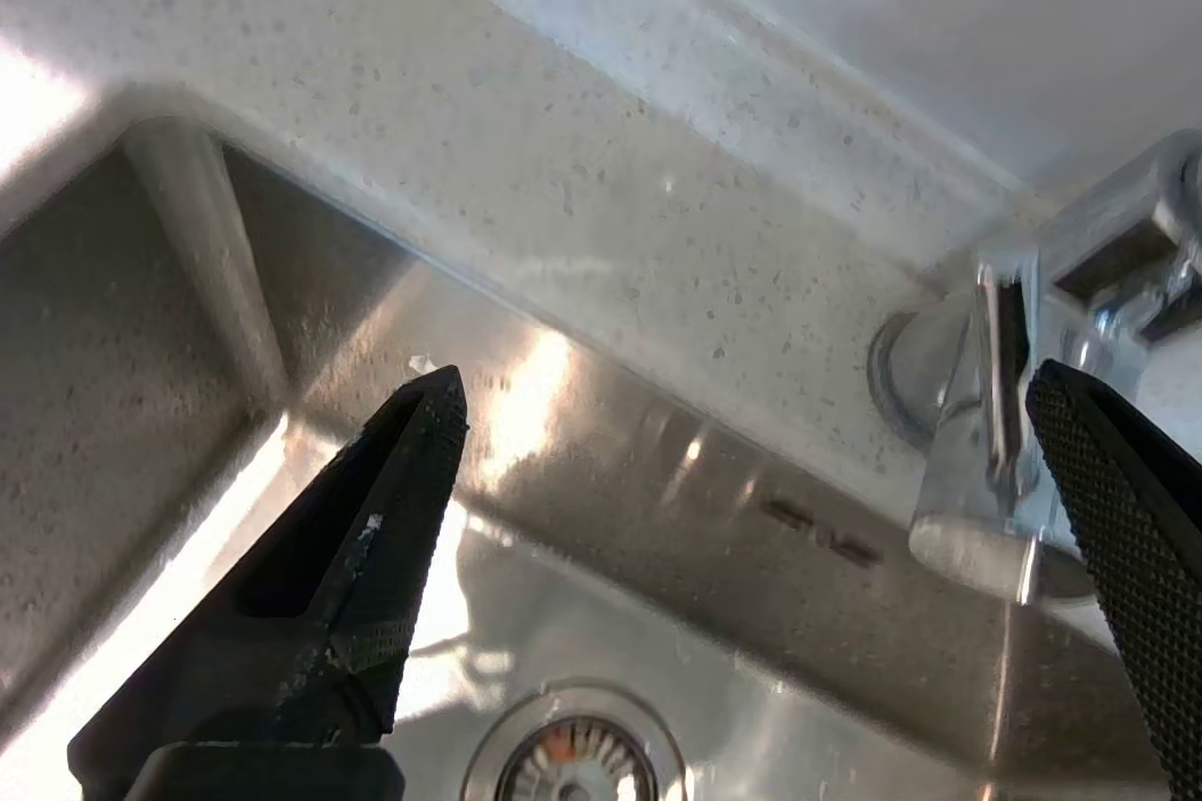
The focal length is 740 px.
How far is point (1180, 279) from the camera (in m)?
0.176
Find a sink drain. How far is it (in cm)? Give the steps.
Position in the image: (577, 753)
Endpoints: (479, 747), (677, 749)
Apparent size = sqrt((677 - 479)^2 + (749 - 747)^2) = 198 px
Actual size ≈ 9.8 cm
Depth = focal length * actual size / apparent size = 740 * 9.8 / 198 = 36.6 cm
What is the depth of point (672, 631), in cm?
39.6
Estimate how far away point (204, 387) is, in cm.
32.5
